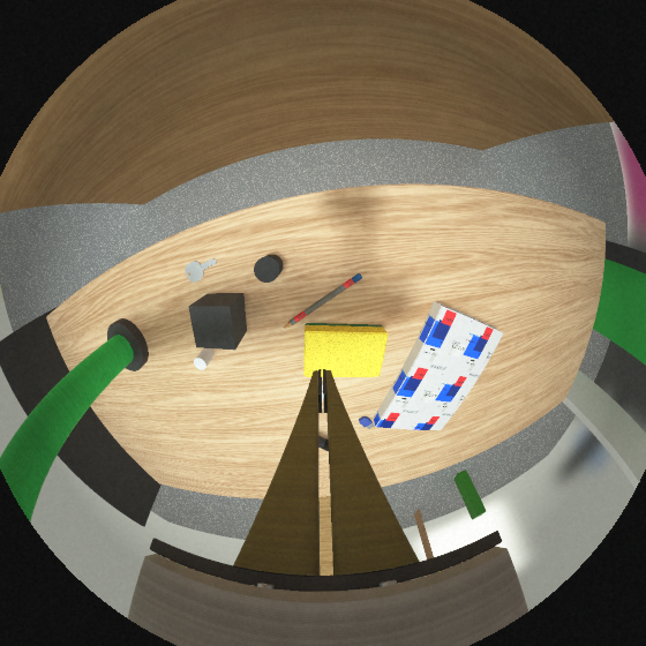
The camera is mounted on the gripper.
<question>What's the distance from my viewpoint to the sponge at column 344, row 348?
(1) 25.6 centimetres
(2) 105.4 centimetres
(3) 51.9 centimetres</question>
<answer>(1)</answer>
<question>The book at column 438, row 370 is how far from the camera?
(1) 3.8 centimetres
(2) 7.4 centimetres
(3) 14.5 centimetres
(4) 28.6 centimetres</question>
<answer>(4)</answer>
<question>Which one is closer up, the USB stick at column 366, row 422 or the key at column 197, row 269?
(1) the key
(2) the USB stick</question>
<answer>(1)</answer>
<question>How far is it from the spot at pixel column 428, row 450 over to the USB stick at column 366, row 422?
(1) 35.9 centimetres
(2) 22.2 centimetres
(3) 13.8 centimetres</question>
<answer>(2)</answer>
